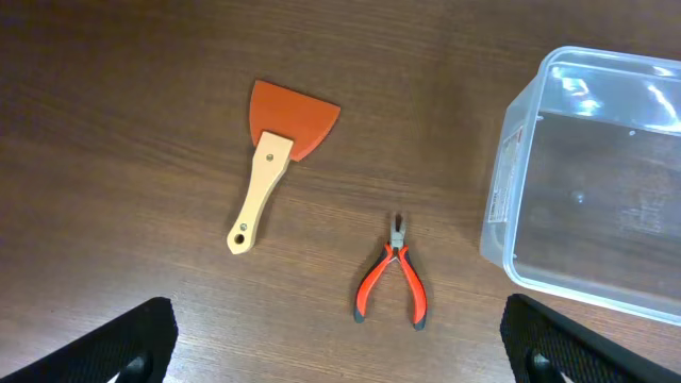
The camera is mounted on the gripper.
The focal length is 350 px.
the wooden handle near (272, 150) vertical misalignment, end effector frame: down 4.7 cm
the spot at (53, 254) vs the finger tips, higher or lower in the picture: higher
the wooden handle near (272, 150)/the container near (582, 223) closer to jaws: the wooden handle
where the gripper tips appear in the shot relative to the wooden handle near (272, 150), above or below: below
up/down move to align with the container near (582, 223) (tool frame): down 10.6 cm
